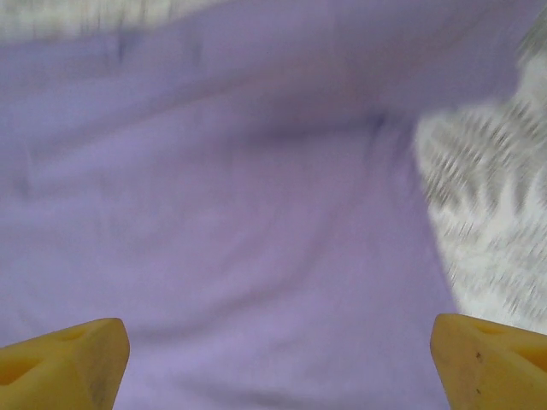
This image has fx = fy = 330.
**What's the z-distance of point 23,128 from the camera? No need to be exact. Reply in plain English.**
About 32 centimetres.

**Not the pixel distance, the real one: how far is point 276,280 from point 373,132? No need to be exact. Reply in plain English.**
Around 15 centimetres, point to point.

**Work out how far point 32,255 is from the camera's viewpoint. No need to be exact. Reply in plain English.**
It's 30 centimetres away.

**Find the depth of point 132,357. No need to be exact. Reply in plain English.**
It's about 27 centimetres away.

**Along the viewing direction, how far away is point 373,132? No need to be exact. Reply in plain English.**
It's roughly 28 centimetres from the lens.

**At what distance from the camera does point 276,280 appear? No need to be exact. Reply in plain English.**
I'd estimate 27 centimetres.

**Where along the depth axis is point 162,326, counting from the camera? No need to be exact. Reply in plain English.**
27 centimetres.

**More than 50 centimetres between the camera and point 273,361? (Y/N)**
N.

